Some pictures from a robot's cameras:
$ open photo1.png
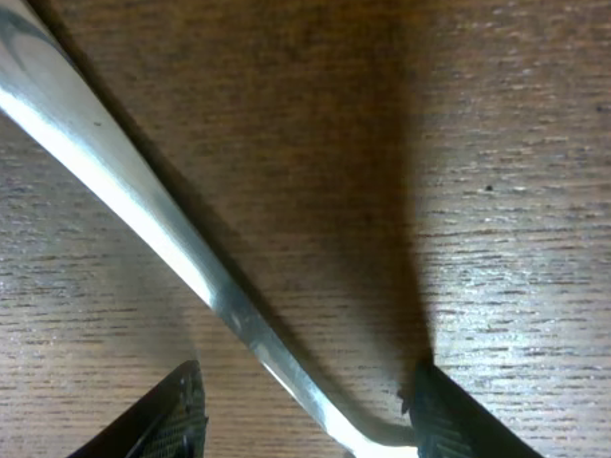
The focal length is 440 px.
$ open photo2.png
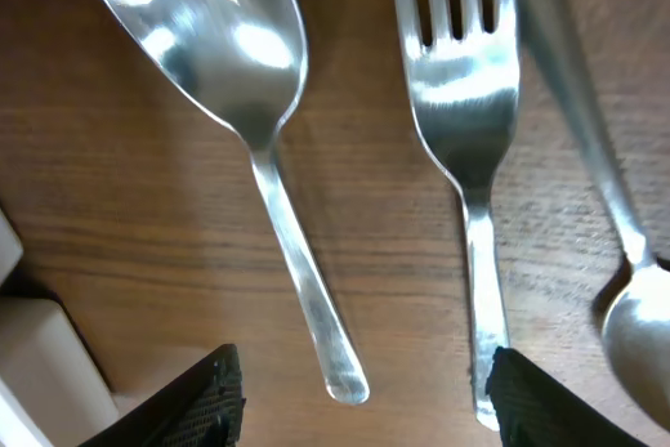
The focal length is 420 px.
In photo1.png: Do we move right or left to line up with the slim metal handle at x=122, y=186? The answer is left.
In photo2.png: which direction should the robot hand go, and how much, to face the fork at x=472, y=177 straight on The move is 2.9 centimeters right and 3.3 centimeters up.
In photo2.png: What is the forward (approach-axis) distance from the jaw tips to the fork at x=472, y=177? Around 3.6 centimeters to go.
